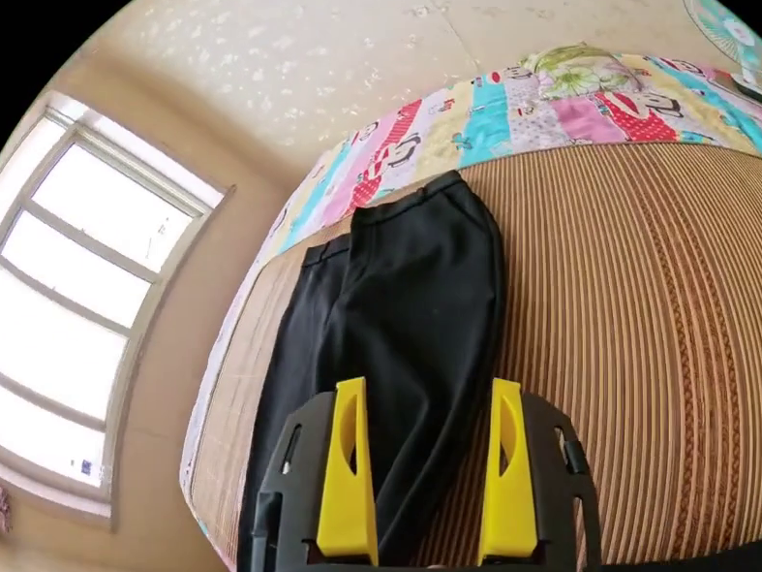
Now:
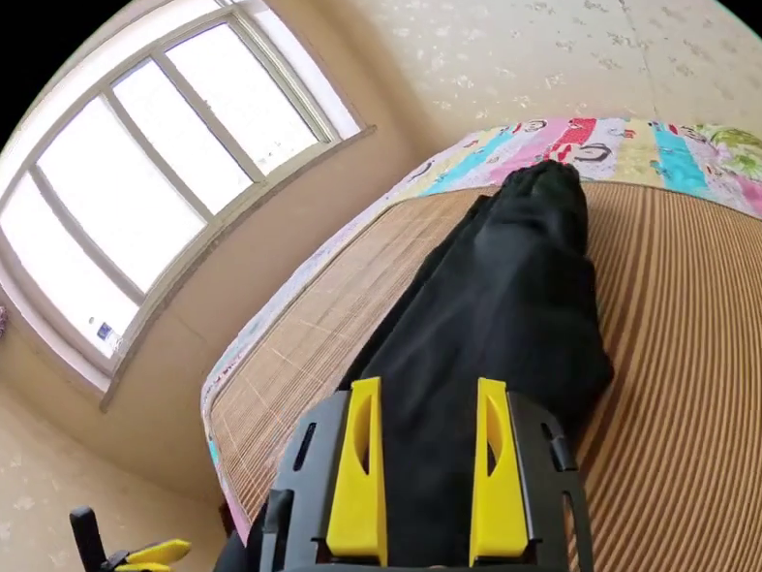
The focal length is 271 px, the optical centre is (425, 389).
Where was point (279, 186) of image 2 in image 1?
[174, 277]
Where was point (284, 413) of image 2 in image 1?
[230, 486]
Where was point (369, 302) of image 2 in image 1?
[255, 382]
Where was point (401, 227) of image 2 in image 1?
[266, 296]
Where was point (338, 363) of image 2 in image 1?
[247, 439]
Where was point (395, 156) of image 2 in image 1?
[264, 203]
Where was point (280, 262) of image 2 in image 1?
[200, 345]
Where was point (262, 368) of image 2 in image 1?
[210, 455]
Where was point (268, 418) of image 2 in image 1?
[223, 493]
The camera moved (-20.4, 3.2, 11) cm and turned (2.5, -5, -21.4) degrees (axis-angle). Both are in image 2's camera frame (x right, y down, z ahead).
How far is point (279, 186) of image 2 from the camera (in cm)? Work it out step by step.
Same point in image 1: (174, 277)
Lens distortion: too large to triangulate
Estimated depth ≈ 88.9 cm
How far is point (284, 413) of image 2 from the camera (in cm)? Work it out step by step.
Same point in image 1: (230, 486)
Lens distortion: too large to triangulate
Estimated depth ≈ 39.3 cm
